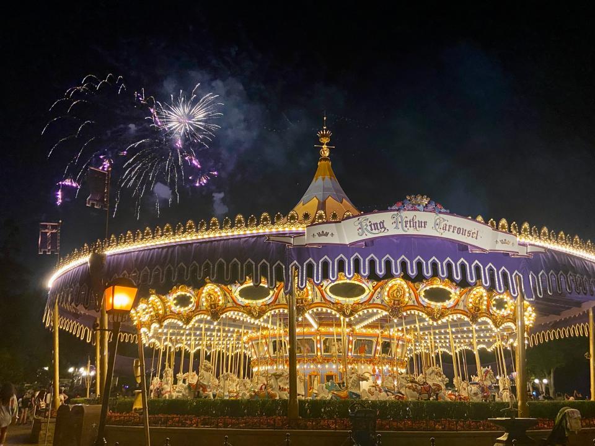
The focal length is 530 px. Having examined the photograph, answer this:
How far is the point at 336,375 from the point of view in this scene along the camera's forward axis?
18469 mm

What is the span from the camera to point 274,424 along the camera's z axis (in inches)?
493

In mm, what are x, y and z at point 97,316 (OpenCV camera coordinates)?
(-7762, 3647, 20516)

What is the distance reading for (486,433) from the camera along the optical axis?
12.7 m

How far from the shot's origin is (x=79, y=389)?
35531 mm

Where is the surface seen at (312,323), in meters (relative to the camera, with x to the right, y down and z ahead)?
(0.51, 3.52, 18.48)

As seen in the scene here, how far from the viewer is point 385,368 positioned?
63.0 feet

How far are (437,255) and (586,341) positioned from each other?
100 ft

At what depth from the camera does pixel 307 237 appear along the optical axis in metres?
12.8

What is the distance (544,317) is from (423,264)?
10.7 metres

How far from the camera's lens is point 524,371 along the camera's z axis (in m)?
14.2

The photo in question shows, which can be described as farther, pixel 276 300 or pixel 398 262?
pixel 276 300

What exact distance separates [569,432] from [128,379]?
134 ft

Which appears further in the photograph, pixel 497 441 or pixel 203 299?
pixel 203 299

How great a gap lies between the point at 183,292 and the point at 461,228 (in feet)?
32.2

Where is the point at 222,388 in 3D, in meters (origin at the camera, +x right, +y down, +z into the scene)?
(-2.54, 5.63, 17.95)

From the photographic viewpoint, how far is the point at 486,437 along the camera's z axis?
41.8 feet

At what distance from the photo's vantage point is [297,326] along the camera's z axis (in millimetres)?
19281

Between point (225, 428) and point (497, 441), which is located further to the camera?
point (225, 428)

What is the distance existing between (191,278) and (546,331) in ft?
52.2

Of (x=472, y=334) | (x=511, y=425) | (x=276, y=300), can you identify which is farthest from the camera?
(x=472, y=334)

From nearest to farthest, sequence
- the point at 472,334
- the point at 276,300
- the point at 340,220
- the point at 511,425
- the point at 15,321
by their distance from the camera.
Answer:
1. the point at 511,425
2. the point at 340,220
3. the point at 276,300
4. the point at 472,334
5. the point at 15,321

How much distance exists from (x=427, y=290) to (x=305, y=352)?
4.78m
